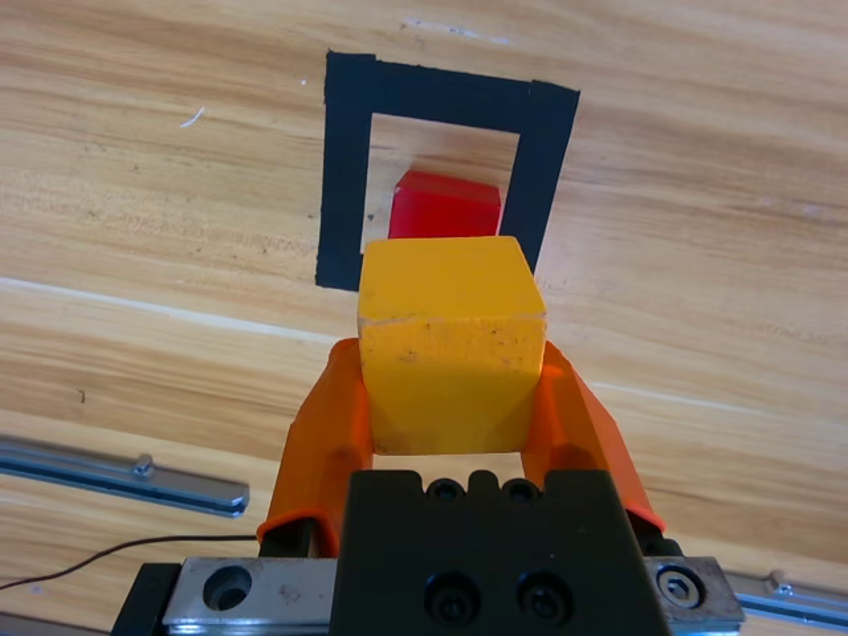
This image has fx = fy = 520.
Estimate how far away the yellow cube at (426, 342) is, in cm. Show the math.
True size ≈ 3.9 cm
Endpoints: (360, 344), (545, 339)
Size in the image = √((545 − 360)² + (344 − 339)²) = 185 px
Depth = focal length × true size / size in the image = 520 × 3.9 / 185 = 11.0 cm
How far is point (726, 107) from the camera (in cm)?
20.1
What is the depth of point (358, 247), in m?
0.244
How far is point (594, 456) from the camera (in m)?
0.097
